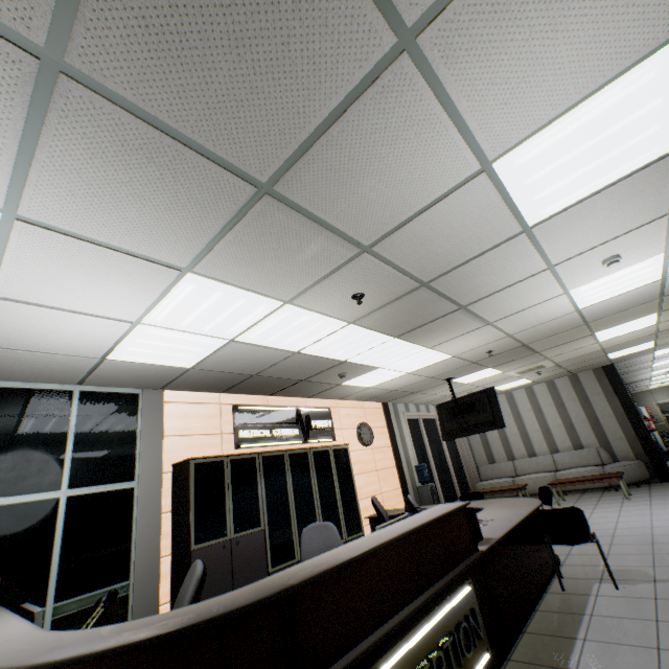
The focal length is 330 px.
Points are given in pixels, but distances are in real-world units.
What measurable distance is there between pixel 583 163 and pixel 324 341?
306cm

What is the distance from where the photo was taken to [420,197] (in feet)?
7.52

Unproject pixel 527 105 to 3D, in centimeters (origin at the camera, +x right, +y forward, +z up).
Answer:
(104, 180, 124)

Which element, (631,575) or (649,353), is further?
(649,353)

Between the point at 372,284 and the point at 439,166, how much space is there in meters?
1.34

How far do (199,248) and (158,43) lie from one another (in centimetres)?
123

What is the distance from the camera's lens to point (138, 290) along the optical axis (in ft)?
8.83

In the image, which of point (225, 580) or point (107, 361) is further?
point (225, 580)

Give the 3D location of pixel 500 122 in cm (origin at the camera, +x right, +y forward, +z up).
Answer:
(93, 187, 119)

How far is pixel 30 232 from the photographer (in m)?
2.00

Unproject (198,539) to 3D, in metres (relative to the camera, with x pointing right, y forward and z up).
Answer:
(-1.69, 4.14, -2.54)

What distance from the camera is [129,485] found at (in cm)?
430

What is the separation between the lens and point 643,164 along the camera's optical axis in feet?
7.83

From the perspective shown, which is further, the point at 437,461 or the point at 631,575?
the point at 437,461

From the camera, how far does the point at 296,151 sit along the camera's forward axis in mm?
1827

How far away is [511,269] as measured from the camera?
3477 millimetres

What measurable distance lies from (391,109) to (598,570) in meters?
5.73

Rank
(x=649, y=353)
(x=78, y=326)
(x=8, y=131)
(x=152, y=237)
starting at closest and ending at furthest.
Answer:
(x=8, y=131)
(x=152, y=237)
(x=78, y=326)
(x=649, y=353)

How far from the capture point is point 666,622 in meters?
2.92

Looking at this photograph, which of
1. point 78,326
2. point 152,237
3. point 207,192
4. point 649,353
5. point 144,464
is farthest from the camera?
point 649,353

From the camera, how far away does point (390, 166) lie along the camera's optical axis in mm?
2016

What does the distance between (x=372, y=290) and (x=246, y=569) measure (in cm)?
401

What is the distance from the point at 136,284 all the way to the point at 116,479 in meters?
3.01
